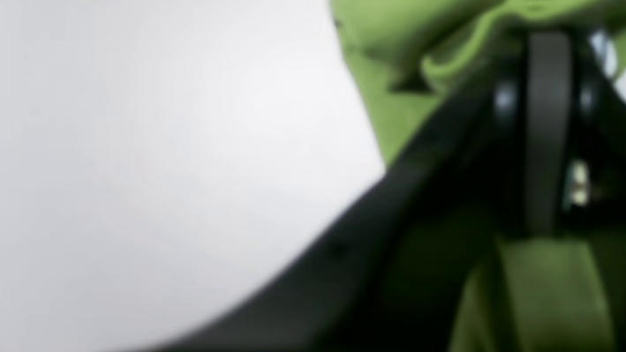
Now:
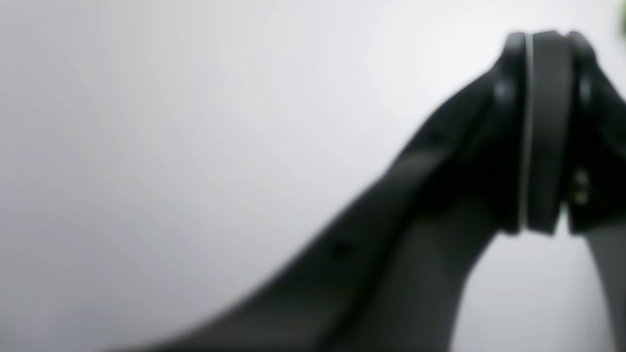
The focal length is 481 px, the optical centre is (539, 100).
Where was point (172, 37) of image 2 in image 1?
out of view
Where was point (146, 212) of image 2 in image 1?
out of view
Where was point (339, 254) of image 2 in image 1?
on the gripper
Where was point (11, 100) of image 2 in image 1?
out of view
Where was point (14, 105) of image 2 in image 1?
out of view
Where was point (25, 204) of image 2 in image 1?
out of view
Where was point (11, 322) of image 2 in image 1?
out of view
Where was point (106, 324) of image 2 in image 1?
out of view
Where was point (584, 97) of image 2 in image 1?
on the gripper
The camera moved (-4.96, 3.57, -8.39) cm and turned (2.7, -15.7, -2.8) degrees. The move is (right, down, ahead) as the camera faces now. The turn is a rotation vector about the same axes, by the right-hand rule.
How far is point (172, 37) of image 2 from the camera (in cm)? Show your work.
Match in image 1: out of view, so can't triangulate
Depth by eye ≈ 25.4 cm
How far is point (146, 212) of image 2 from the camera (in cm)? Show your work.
Match in image 1: out of view, so can't triangulate
Depth by eye ≈ 23.3 cm
